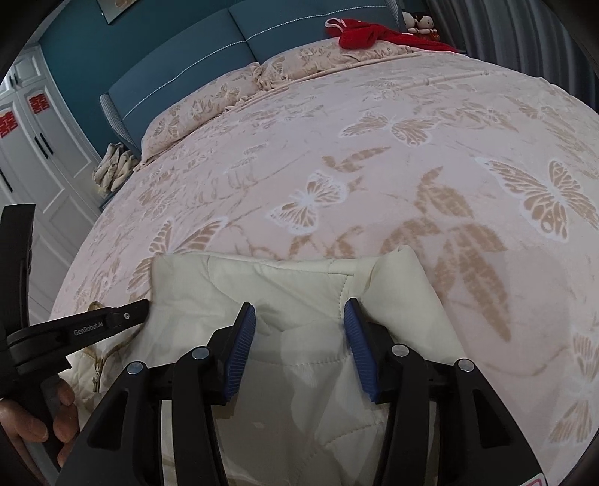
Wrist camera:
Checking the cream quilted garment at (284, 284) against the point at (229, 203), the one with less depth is the cream quilted garment at (284, 284).
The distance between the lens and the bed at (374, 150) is 20.4 cm.
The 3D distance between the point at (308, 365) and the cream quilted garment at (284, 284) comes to 4.9 cm.
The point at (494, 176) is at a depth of 13.0 cm.
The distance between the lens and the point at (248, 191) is 23.8 cm.
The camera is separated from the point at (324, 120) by 30.7 cm.
